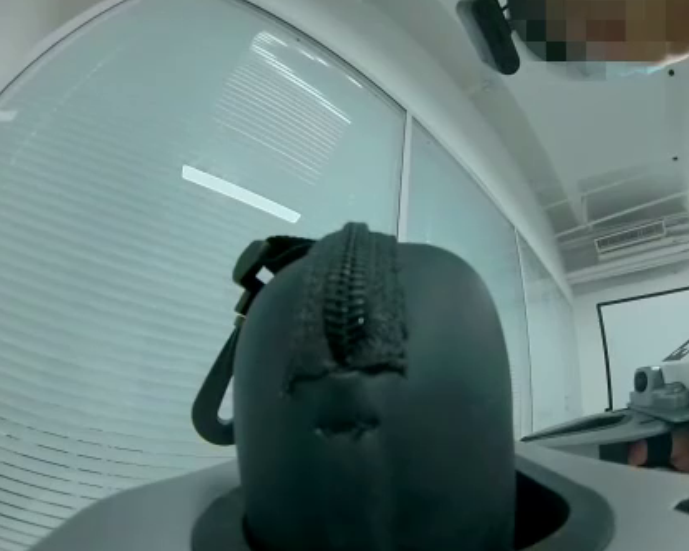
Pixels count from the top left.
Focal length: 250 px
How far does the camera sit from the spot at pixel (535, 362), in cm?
117.4
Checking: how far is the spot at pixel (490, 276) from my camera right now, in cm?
108.2
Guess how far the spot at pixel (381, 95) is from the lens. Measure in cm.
97.7
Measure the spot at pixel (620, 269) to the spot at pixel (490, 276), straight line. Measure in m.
2.786
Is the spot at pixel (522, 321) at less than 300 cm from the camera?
Yes
